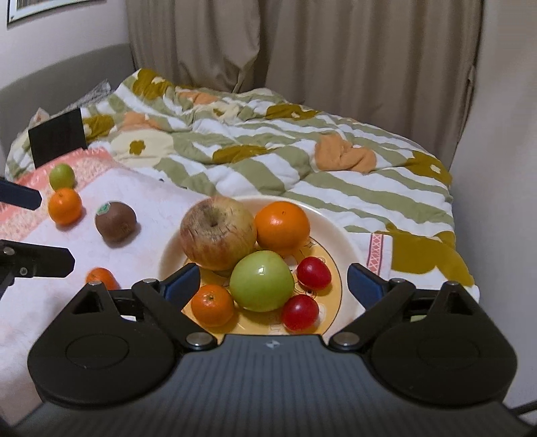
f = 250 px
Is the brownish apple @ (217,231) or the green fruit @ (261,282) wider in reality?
The brownish apple.
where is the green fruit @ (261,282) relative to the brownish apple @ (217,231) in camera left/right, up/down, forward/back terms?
Right: 3.9 centimetres; down: 3.8 centimetres; back: 2.2 centimetres.
